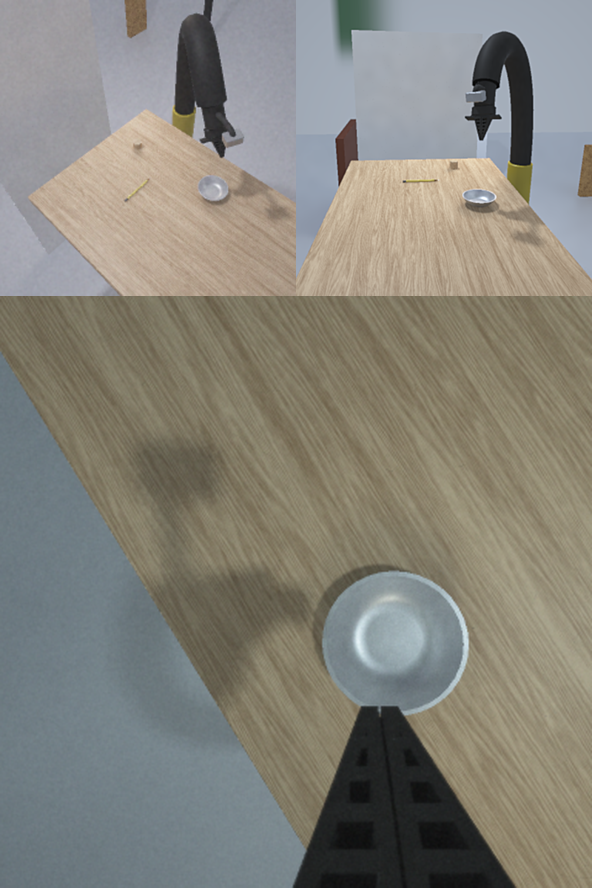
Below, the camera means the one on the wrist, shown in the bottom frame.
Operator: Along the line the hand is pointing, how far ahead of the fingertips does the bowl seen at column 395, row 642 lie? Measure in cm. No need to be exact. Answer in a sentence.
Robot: Ignoring sideways offset, the bowl seen at column 395, row 642 is ahead of the fingertips along the approach axis by 15 cm.
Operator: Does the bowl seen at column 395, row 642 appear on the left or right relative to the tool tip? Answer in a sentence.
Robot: For alignment with the bowl seen at column 395, row 642, the direction of travel is right.
